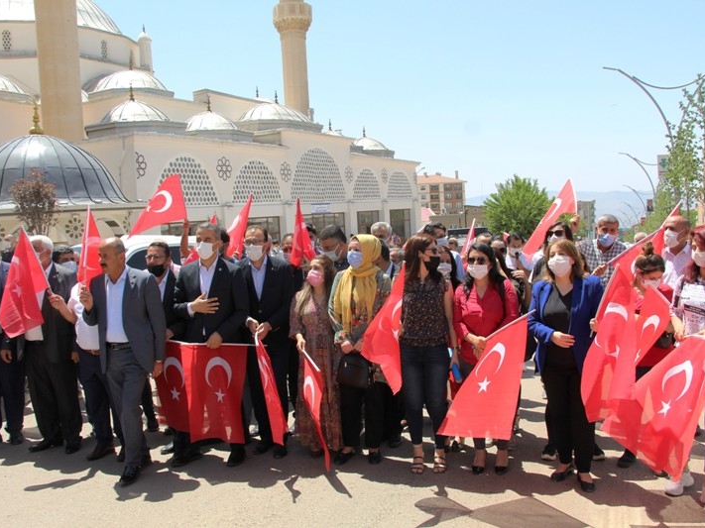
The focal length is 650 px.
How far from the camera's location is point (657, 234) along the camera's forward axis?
6270mm

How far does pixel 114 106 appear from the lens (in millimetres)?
34163

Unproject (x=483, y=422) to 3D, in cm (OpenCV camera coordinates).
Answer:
(94, 114, 468)

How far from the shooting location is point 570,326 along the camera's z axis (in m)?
4.63

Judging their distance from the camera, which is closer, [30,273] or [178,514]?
[178,514]

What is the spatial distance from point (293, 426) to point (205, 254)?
6.76ft

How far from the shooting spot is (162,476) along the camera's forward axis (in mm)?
5193

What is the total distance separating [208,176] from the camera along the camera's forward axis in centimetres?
3165

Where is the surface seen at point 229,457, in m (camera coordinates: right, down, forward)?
(-1.04, 1.64, 5.48)

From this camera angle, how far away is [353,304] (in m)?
5.22

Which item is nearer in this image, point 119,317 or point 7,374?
point 119,317

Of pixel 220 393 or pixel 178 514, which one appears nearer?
pixel 178 514

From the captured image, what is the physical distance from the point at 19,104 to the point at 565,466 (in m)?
32.8

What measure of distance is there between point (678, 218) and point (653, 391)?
7.49 feet

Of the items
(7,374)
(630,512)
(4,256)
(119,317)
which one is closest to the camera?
(630,512)

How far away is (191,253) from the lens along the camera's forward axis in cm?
750

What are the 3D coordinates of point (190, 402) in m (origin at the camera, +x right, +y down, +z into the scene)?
(-1.37, 1.18, 5.48)

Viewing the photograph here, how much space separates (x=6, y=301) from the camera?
5.80 metres

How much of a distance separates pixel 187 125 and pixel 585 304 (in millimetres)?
31890

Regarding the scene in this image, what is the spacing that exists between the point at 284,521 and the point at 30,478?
242cm

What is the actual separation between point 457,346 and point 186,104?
123ft

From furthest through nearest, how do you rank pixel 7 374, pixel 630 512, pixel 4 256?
1. pixel 4 256
2. pixel 7 374
3. pixel 630 512

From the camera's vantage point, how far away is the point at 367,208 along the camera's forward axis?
48.2 m
